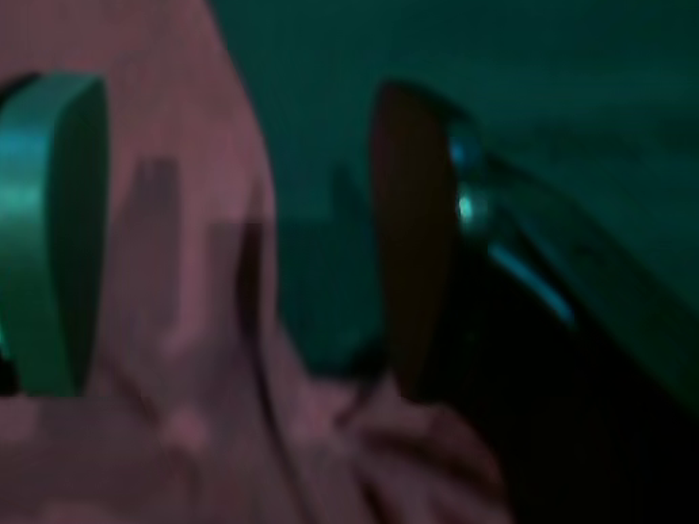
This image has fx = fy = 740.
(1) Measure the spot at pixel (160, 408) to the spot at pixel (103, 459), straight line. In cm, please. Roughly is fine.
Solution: roughly 2 cm
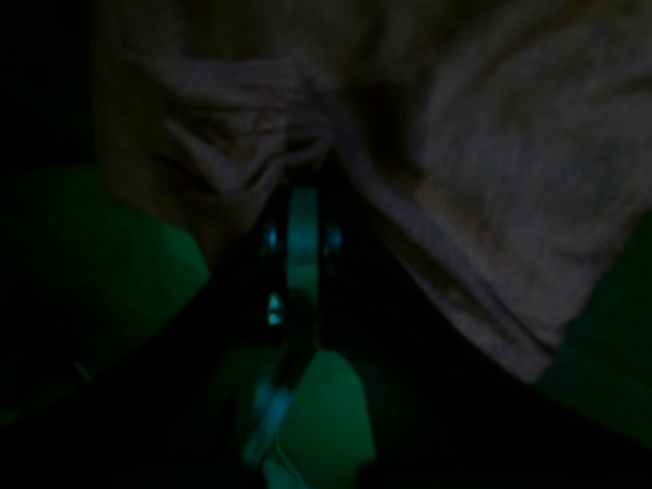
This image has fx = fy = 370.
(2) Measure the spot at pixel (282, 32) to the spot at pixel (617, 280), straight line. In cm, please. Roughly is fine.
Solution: roughly 15 cm
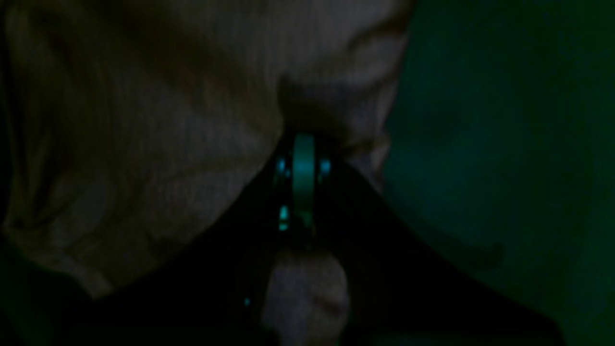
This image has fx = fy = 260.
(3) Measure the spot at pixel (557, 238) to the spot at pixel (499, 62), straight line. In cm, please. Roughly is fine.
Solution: roughly 8 cm
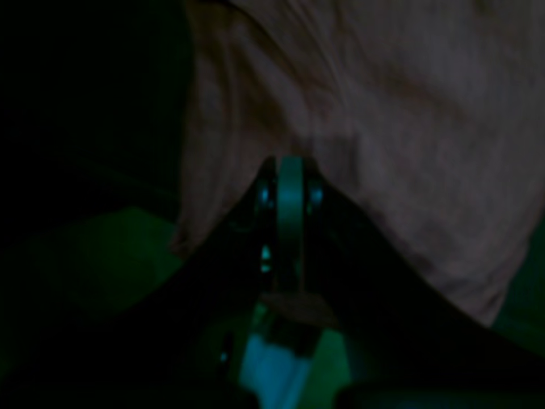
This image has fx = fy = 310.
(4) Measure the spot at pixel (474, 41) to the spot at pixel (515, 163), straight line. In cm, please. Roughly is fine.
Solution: roughly 7 cm
